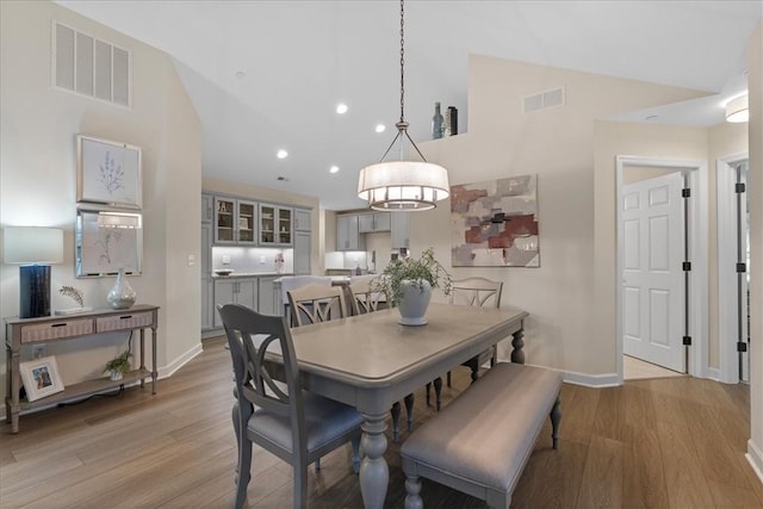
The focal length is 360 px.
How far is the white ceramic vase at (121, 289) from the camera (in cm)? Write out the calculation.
Opposite edges: (121, 268), (121, 309)
Physical size ≈ 34.2 cm
Size in the image = 309 - 268 = 41 px
Depth = focal length × physical size / size in the image = 360 × 34.2 / 41 = 300.3 cm
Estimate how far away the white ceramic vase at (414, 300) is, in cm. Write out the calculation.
Opposite edges: (414, 279), (414, 326)
Physical size ≈ 28.0 cm
Size in the image = 326 - 279 = 47 px
Depth = focal length × physical size / size in the image = 360 × 28.0 / 47 = 214.5 cm
